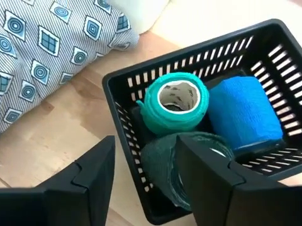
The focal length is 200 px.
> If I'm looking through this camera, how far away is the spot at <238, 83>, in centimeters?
Approx. 17.5 centimeters.
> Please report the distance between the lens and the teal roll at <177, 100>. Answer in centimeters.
Approx. 17.3 centimeters.
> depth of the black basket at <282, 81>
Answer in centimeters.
Approx. 18.9 centimeters.
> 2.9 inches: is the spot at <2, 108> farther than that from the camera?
Yes.
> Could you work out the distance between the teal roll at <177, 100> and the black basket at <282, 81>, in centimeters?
Approx. 9.5 centimeters.
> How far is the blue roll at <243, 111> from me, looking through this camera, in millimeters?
Approx. 165 millimeters.
